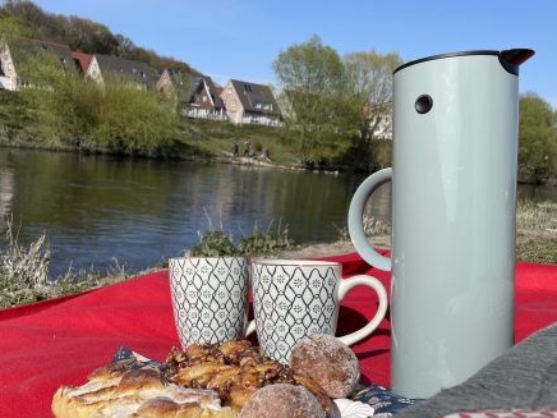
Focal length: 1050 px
how long the thermos jug lid in real life
In centimetres, please. Return JSON.
Answer: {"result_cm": 11.5}
Tell me if the ceramic mug at <304, 302> would slide into a 20cm opening without touching the sides. Return JSON.
Answer: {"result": true}
Calculate the distance from the thermos jug lid at <502, 55> to the white thermos jug at <450, 215>. In centimetres, please. Return JSON.
Answer: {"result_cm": 13.8}
The white thermos jug, length end to end in centimetres? Return JSON.
Answer: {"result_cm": 28.7}
